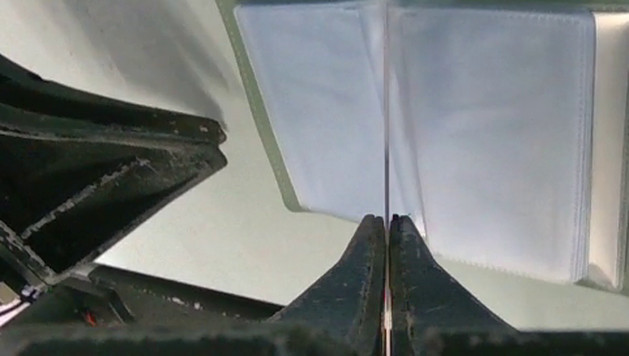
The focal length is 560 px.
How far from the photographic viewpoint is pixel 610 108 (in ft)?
0.47

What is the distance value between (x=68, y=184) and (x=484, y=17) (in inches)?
6.71

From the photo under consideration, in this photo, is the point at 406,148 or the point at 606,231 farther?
the point at 406,148

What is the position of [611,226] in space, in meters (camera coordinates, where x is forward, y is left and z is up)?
(0.163, -0.092, -0.015)

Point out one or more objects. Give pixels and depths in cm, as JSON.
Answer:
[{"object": "card", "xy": [388, 128], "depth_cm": 19.4}]

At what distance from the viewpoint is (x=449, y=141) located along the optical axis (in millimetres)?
178

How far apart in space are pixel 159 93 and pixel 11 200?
91 millimetres

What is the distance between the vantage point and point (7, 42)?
372 mm

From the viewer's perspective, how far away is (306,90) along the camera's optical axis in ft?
0.69

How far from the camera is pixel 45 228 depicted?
23.3 centimetres

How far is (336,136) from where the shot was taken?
0.700 ft

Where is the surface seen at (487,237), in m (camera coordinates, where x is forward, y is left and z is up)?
(0.191, -0.061, -0.021)

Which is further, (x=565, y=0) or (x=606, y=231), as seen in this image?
(x=606, y=231)

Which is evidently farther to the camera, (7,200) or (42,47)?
(42,47)

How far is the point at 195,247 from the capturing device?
0.37 metres

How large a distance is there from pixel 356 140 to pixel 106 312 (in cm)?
40.7

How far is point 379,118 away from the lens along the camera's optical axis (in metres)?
0.19

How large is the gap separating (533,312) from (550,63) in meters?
0.11
